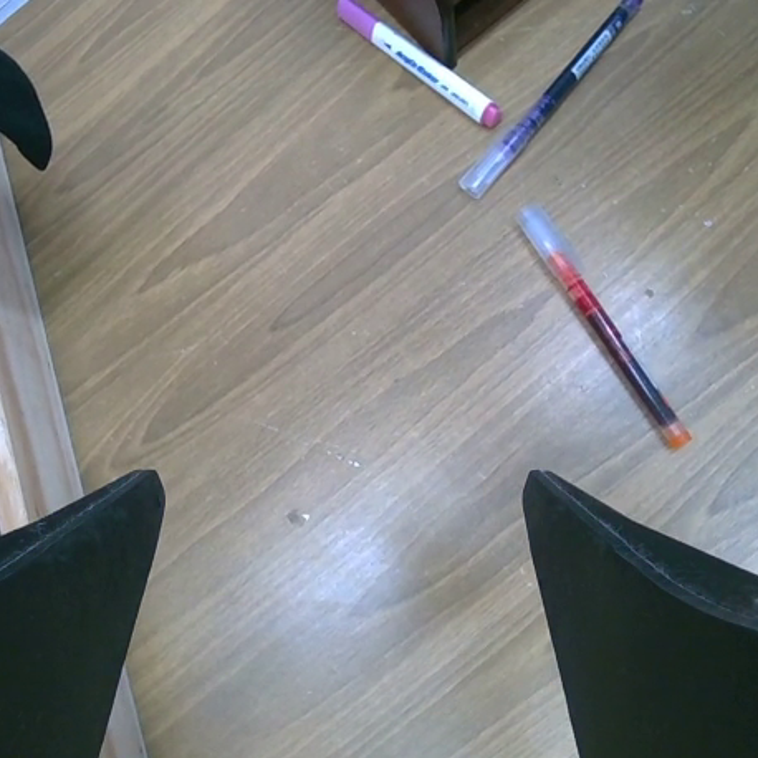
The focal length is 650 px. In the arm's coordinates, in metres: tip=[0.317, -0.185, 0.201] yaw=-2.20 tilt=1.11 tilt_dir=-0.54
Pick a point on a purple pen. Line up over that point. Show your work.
Purple pen: at (508, 148)
Spot straight below the gripper: (427, 524)
Gap right in the picture ~ 0.051 m
Gap up in the picture ~ 0.195 m
Picture right, in the arm's axes = (cos(yaw), sin(yaw)) = (cos(-2.20), sin(-2.20)) = (-0.589, -0.808)
Picture up, in the arm's axes = (-sin(yaw), cos(yaw)) = (0.808, -0.589)
Move = gap right * picture right + gap up * picture up = 0.051 * (-0.589, -0.808) + 0.195 * (0.808, -0.589) = (0.128, -0.156) m
New position = tip + move = (0.317, -0.185) + (0.128, -0.156) = (0.445, -0.341) m
Length of the move = sqrt(0.128**2 + (-0.156)**2) = 0.202 m
Lined up before the move (within 0.02 m)? 0.202 >= 0.02, so no
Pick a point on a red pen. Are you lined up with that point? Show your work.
Red pen: at (553, 247)
Spot straight below the gripper: (427, 524)
Gap right in the picture ~ 0.070 m
Gap up in the picture ~ 0.136 m
Picture right, in the arm's axes = (cos(yaw), sin(yaw)) = (cos(-2.20), sin(-2.20)) = (-0.589, -0.808)
Picture up, in the arm's axes = (-sin(yaw), cos(yaw)) = (0.808, -0.589)
Move = gap right * picture right + gap up * picture up = 0.070 * (-0.589, -0.808) + 0.136 * (0.808, -0.589) = (0.069, -0.137) m
New position = tip + move = (0.317, -0.185) + (0.069, -0.137) = (0.386, -0.322) m
Length of the move = sqrt(0.069**2 + (-0.137)**2) = 0.153 m
Lined up (within 0.02 m)? 0.153 >= 0.02, so no
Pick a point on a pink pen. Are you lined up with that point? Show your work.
Pink pen: at (381, 33)
Spot straight below the gripper: (427, 524)
Gap right in the picture ~ -0.016 m
Gap up in the picture ~ 0.277 m
Picture right, in the arm's axes = (cos(yaw), sin(yaw)) = (cos(-2.20), sin(-2.20)) = (-0.589, -0.808)
Picture up, in the arm's axes = (-sin(yaw), cos(yaw)) = (0.808, -0.589)
Move = gap right * picture right + gap up * picture up = -0.016 * (-0.589, -0.808) + 0.277 * (0.808, -0.589) = (0.233, -0.150) m
New position = tip + move = (0.317, -0.185) + (0.233, -0.150) = (0.550, -0.335) m
Length of the move = sqrt(0.233**2 + (-0.150)**2) = 0.277 m
Lined up (within 0.02 m)? 0.277 >= 0.02, so no
